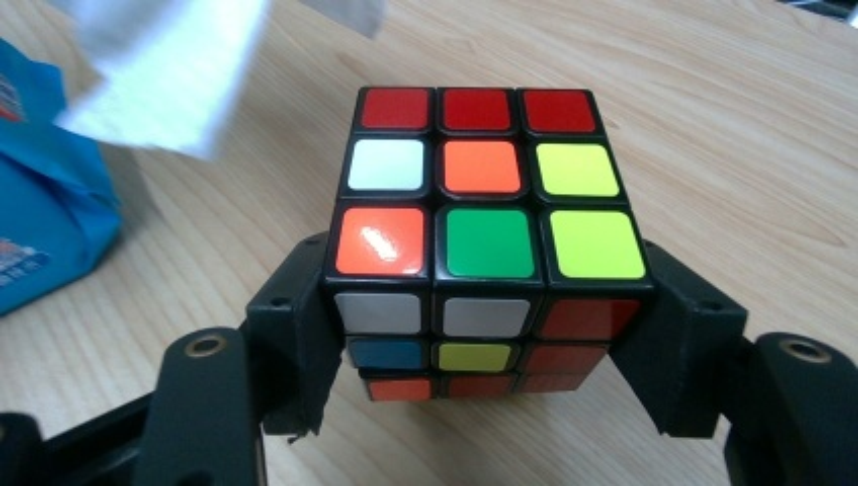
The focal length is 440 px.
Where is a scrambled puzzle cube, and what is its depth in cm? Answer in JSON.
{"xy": [486, 284], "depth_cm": 6.6}
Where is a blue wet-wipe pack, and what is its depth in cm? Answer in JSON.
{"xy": [57, 197], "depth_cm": 14.3}
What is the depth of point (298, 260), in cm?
7.7
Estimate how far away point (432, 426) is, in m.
0.128
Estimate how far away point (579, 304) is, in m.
0.069
